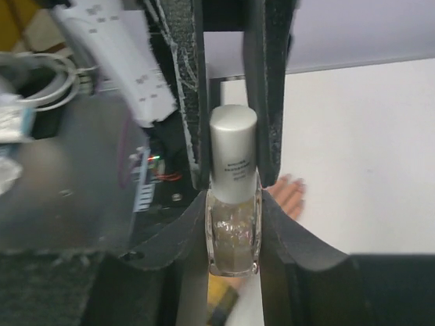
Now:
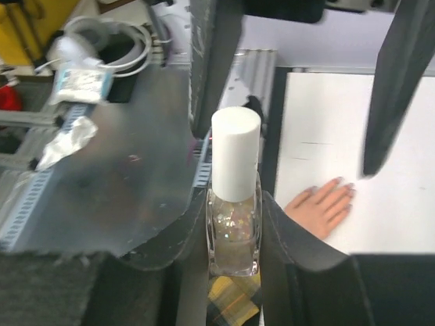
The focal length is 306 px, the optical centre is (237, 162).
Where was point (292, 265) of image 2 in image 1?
on the gripper
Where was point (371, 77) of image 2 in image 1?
[303, 74]
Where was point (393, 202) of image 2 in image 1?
[345, 189]
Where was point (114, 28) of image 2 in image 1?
[33, 62]
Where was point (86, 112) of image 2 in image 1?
[9, 154]
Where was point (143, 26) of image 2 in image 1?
[68, 57]
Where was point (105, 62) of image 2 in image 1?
[23, 97]
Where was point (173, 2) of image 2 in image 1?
[68, 7]
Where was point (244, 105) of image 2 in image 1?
[171, 112]
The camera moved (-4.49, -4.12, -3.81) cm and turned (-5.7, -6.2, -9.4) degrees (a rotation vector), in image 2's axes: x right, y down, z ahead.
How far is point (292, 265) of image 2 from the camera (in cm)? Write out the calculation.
Match in image 1: it moves with the camera, so can't triangulate
Depth by eye: about 6.5 cm
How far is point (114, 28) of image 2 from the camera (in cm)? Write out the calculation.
Match in image 1: (33, 62)
Lens distortion: small
Without the rotation = (33, 62) rotated by (5.7, 6.2, 9.4) degrees = (91, 5)
Disparity in x = 91 - 114 = -23 px
Pixels from centre = 91 - 237 = -146 px
Depth = (focal length * move right - pixels from centre * move ahead) / disparity = (306 * (-4.49) - (-146) * (-3.81)) / (-23) = (-1373.94 - 556.26) / (-23) = -1930.2 / (-23) = 83.9 cm
